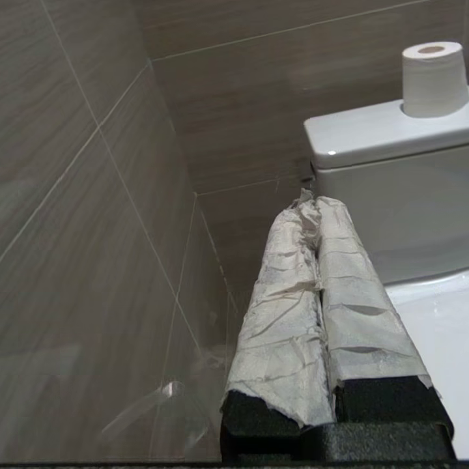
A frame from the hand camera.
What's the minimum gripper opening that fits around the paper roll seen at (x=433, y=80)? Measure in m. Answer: Somewhere near 0.103 metres.
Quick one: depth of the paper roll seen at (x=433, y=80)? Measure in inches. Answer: Looks like 26.9 inches.
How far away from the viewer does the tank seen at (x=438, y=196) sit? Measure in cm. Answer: The camera is 71.6 centimetres from the tank seen at (x=438, y=196).
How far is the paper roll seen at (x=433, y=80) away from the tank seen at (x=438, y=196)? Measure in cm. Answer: My estimate is 18.9 centimetres.
